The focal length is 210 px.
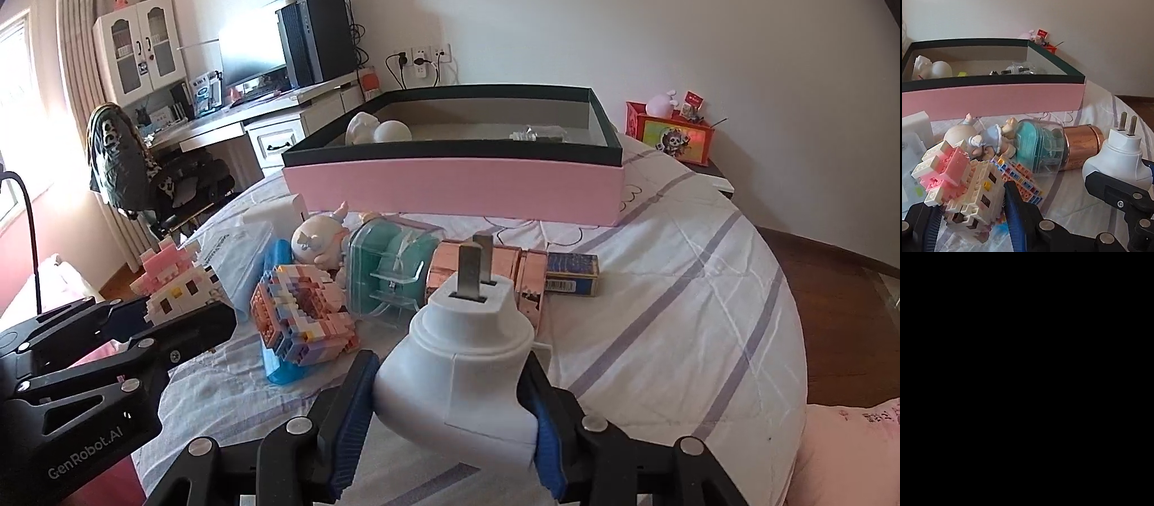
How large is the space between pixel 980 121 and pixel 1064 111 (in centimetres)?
13.7

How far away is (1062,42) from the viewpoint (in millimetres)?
1653

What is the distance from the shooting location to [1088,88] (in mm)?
424

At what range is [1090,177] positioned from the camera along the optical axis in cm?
16.0

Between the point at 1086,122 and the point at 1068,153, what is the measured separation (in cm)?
12.5

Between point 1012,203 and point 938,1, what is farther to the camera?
point 938,1

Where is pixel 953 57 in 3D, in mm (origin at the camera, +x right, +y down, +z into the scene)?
(-163, -159, 431)

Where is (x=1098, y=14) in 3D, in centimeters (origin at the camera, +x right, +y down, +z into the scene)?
(71.3, -99.6, 161.8)

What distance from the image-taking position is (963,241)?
0.435ft

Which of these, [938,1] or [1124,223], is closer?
[1124,223]

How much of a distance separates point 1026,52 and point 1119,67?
1.926 m

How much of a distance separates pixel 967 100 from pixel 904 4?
1.305 metres

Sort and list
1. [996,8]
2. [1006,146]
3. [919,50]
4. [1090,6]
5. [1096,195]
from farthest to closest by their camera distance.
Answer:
[1090,6]
[996,8]
[919,50]
[1006,146]
[1096,195]

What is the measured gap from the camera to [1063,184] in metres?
0.203

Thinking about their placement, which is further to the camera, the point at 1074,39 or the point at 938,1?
the point at 1074,39

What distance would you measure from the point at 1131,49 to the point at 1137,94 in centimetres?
65.8

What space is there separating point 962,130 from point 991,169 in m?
0.101

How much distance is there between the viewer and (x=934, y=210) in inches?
3.09

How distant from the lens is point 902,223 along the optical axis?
6.5 cm

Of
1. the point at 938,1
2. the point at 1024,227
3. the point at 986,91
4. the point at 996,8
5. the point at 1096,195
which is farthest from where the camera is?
the point at 996,8

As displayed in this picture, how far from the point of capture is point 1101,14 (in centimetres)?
162.3

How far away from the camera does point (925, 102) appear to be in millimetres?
234

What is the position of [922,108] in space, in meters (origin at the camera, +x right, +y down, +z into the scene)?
(-0.134, -0.023, 0.237)
